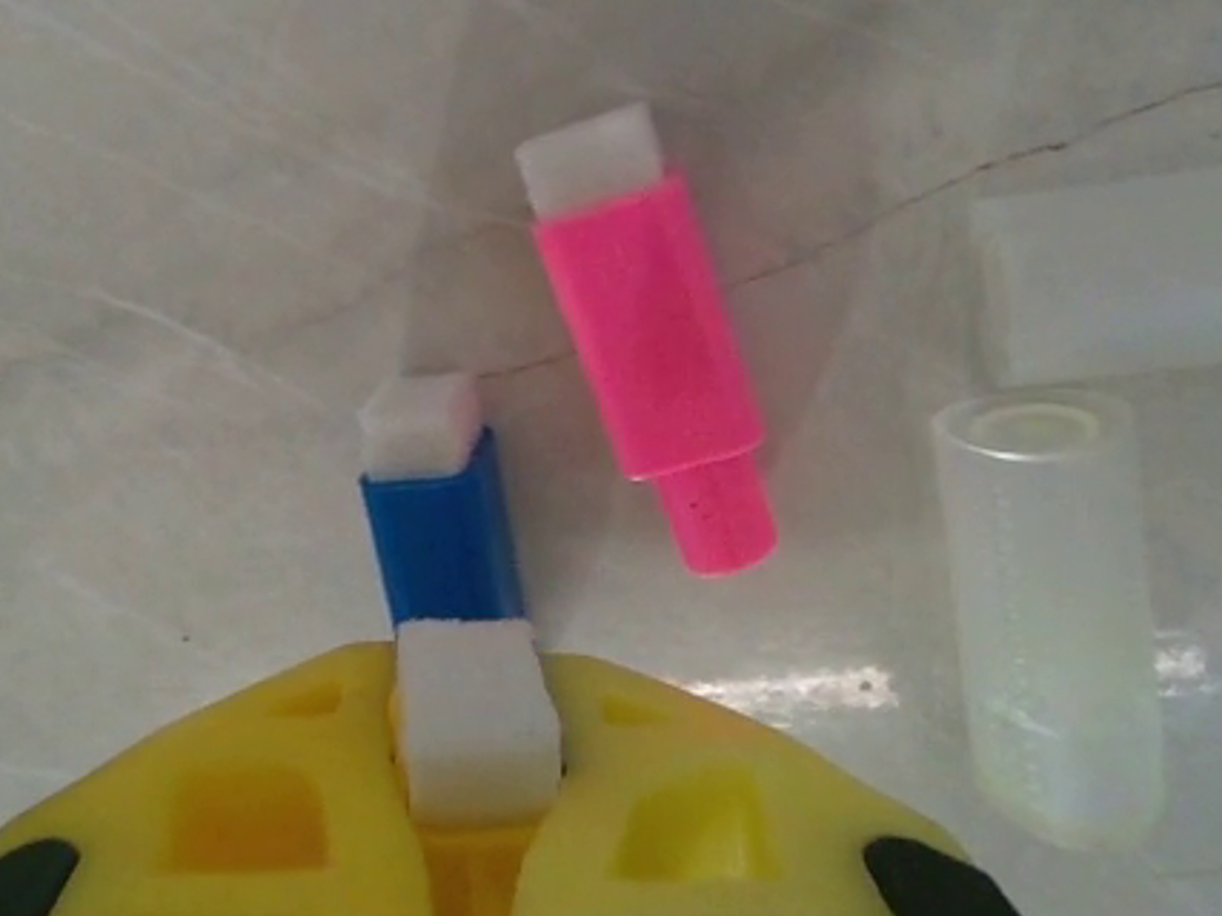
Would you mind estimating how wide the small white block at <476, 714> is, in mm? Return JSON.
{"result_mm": 11}
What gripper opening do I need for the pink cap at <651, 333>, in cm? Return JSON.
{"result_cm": 1.3}
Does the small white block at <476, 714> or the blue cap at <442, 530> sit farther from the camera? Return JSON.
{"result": "blue cap"}
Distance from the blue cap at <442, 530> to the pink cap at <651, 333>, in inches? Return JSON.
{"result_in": 1.0}
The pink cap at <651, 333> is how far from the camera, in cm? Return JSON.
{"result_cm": 9.3}
